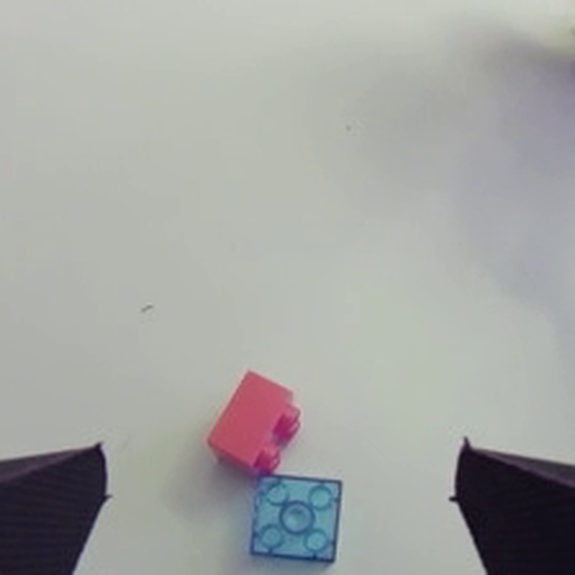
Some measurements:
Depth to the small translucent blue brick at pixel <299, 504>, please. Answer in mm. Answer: 203 millimetres
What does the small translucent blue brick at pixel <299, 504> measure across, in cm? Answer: 3 centimetres
